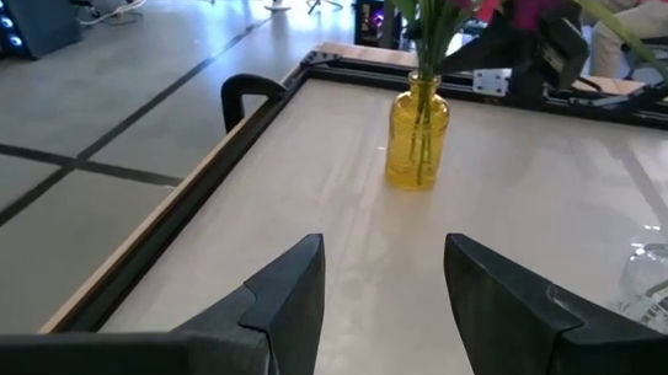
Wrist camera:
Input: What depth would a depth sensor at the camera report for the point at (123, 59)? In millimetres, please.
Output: about 3074 mm
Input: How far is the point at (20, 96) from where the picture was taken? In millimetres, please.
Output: about 2583 mm
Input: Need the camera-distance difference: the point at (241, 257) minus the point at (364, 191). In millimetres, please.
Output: about -79 mm
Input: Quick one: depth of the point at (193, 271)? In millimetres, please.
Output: about 377 mm
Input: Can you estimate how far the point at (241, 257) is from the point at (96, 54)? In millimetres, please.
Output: about 3439 mm
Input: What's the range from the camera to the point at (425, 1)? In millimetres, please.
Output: about 327 mm
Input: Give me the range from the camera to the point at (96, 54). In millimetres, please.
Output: about 3135 mm
